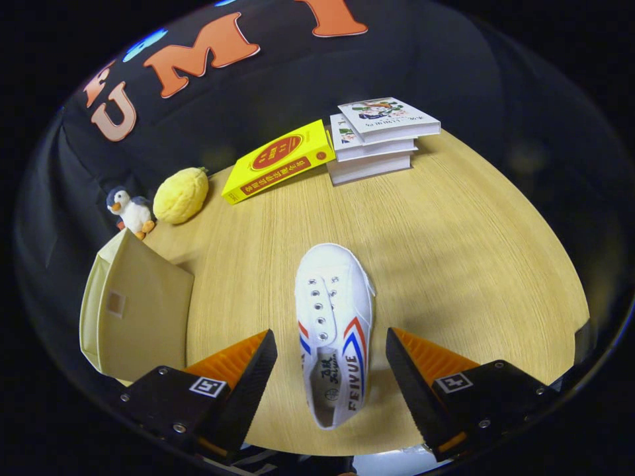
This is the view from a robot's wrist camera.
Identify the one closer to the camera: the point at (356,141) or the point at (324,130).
point at (356,141)
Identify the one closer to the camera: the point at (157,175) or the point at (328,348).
point at (328,348)
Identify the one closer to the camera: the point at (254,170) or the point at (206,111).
point at (254,170)
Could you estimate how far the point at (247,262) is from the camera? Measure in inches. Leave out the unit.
13.5
